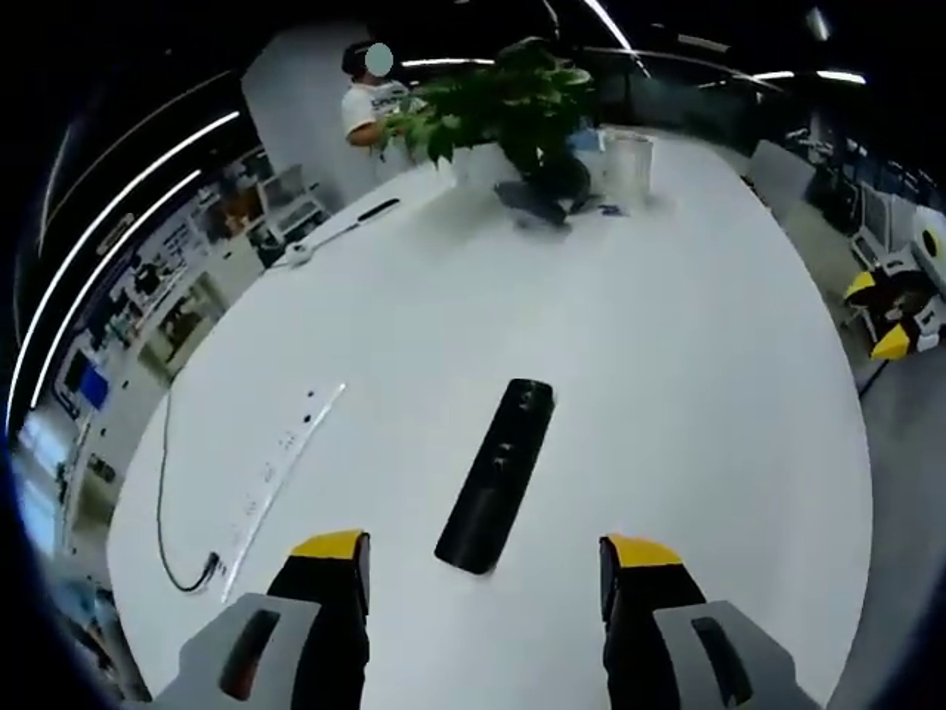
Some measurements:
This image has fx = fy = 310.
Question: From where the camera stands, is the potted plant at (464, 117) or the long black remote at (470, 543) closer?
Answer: The long black remote

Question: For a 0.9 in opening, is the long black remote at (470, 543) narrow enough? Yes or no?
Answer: No

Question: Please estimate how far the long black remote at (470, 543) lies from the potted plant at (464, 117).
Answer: 542 mm

